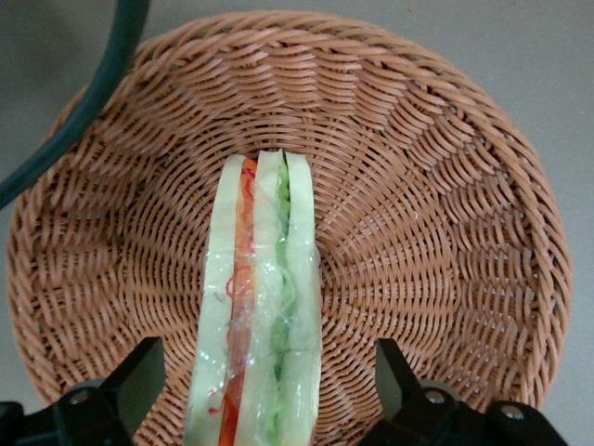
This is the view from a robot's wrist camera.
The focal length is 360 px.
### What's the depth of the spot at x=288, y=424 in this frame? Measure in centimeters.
around 12.9cm

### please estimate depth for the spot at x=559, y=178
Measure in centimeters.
around 22.2cm

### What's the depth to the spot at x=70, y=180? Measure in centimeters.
around 18.8cm

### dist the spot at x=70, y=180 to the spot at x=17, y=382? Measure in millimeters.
around 184mm

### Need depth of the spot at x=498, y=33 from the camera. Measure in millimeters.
around 208mm

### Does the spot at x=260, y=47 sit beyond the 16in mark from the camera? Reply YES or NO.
NO

